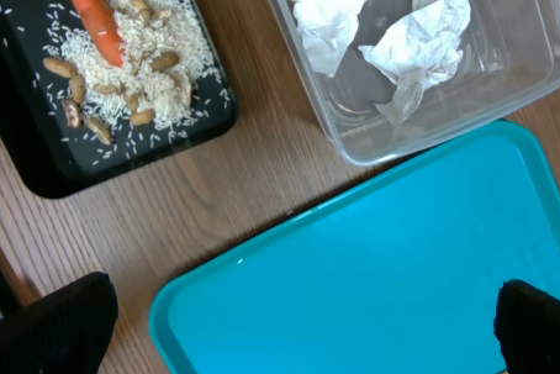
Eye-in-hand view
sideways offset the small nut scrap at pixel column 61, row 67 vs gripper 21.3 centimetres to the left or so.
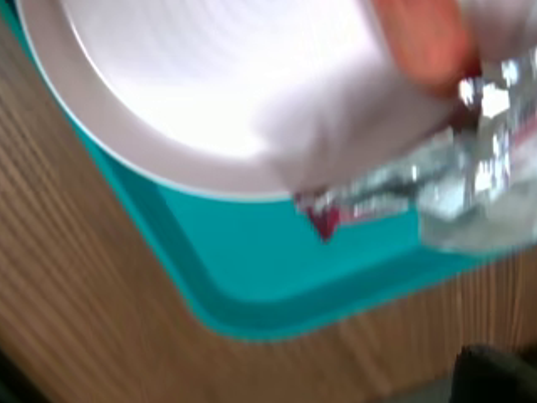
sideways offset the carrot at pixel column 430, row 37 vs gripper 8.4 centimetres to the right or so.
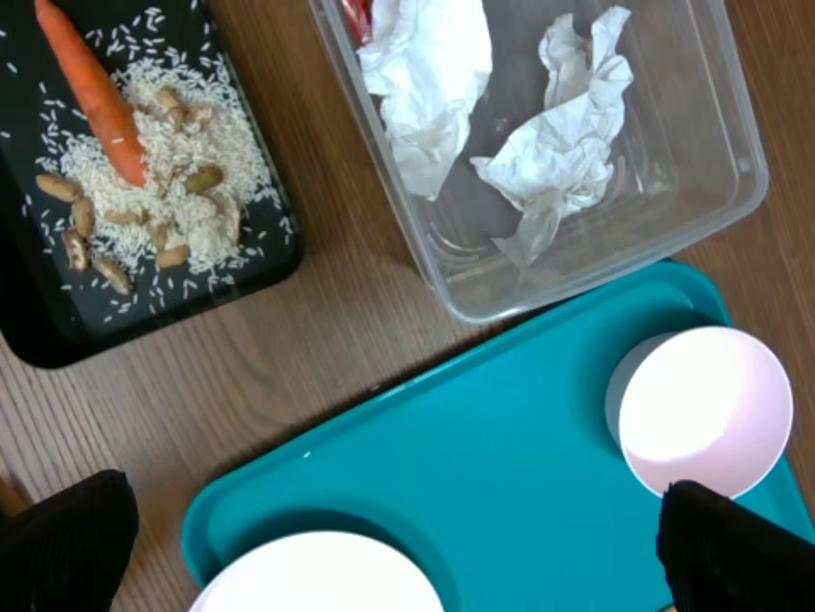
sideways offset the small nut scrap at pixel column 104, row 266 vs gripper 18.9 centimetres to the left or so.
